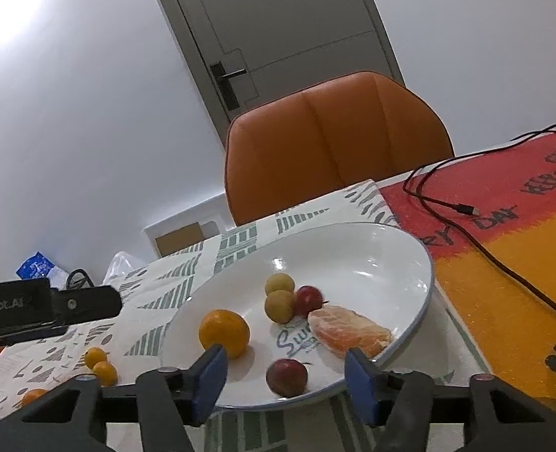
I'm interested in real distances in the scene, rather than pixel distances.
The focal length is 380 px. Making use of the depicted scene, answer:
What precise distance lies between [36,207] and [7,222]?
0.26 metres

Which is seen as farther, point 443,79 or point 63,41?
point 63,41

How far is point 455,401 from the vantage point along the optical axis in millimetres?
78

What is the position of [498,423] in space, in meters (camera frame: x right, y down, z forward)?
(0.045, 0.039, 0.059)

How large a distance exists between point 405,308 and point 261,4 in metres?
1.67

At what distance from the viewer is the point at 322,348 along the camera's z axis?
251mm

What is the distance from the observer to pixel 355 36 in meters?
1.55

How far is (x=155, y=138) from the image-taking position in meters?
1.71

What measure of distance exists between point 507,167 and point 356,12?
1.42 meters

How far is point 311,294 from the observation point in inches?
11.00

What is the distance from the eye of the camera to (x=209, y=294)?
0.33m

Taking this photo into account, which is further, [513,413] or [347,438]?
[347,438]

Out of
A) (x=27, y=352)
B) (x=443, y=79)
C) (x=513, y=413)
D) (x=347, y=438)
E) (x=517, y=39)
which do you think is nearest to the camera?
(x=513, y=413)

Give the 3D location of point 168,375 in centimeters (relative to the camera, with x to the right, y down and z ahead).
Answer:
(-2.9, 3.8, 9.0)

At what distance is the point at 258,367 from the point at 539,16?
2.830 ft

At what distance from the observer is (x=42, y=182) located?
175.5cm

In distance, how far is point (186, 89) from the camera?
1.63m

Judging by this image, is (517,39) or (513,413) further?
(517,39)

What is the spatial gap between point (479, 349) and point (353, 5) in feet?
5.65

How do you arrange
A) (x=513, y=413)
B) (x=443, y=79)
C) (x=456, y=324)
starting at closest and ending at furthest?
(x=513, y=413), (x=456, y=324), (x=443, y=79)

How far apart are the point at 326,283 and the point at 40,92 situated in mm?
1955

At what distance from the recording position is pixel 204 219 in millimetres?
1813

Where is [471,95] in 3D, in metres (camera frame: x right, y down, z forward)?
(0.625, -0.442, 1.072)
